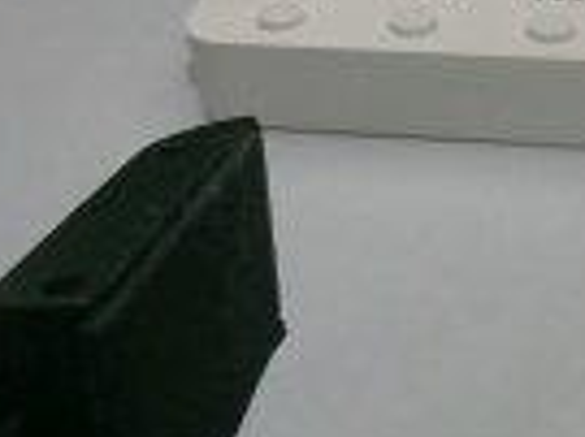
How far does the camera sit from pixel (582,45) in inches?
Answer:
10.5 inches
nearer the camera? pixel (32,10) or pixel (223,434)
Answer:
pixel (223,434)
Tell me which of pixel (517,374) and pixel (106,2) is more distant from the lens.
Answer:
pixel (106,2)
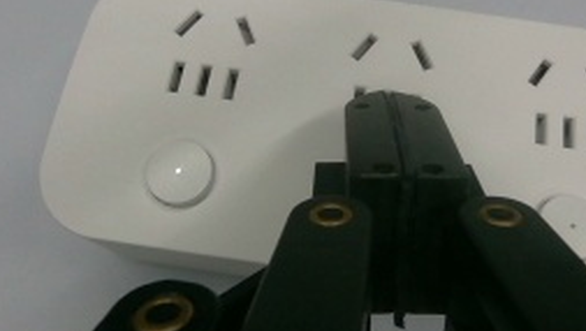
How far does the camera sit from pixel (320,274) in inches?
Answer:
2.5 inches
nearer the camera? pixel (311,28) or pixel (566,17)
Answer:
pixel (311,28)
Tell me which of pixel (251,109) and pixel (457,218) is more distant from the lens.
Answer:
pixel (251,109)
